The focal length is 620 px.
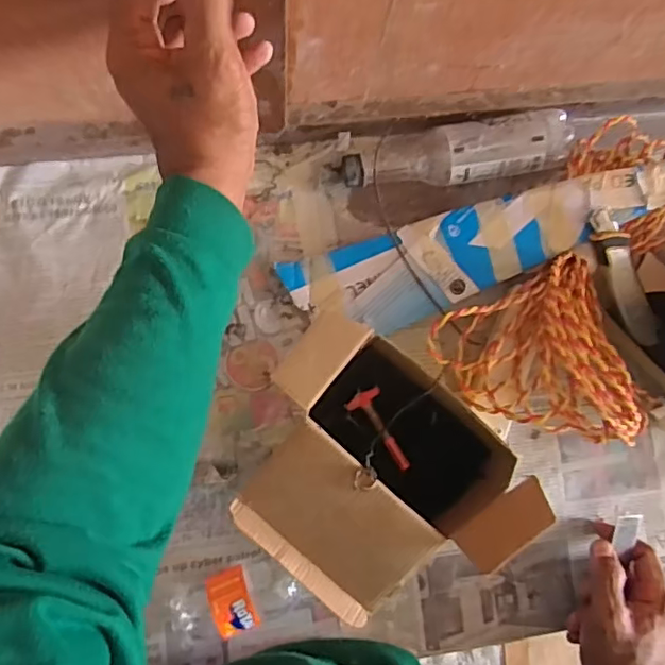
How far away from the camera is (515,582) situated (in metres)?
0.57

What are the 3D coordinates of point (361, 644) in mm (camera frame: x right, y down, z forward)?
(26, 272, 542)

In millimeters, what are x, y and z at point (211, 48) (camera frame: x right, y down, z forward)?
(-65, -153, 335)

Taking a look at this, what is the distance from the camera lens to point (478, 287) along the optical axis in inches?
22.42

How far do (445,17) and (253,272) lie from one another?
270mm

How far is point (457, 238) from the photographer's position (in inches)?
22.19

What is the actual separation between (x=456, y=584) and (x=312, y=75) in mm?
468

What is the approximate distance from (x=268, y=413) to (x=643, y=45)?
18.44 inches

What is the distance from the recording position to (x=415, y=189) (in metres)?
0.62

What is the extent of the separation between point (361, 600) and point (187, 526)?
0.564ft

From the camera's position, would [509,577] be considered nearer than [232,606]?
No

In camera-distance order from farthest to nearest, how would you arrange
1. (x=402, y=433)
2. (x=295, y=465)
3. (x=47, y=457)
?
(x=402, y=433) > (x=295, y=465) > (x=47, y=457)

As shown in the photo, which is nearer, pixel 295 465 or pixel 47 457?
pixel 47 457

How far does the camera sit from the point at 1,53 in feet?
1.47

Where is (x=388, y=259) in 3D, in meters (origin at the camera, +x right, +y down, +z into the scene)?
(0.051, -0.067, 0.567)

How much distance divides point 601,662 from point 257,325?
407mm

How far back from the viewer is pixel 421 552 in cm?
47.6

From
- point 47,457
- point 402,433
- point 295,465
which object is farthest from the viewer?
point 402,433

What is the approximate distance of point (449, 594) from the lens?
0.56 m

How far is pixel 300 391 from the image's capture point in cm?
47.8

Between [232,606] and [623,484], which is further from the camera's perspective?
[623,484]

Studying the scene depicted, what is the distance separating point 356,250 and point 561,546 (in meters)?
0.34

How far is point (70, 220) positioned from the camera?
22.99 inches
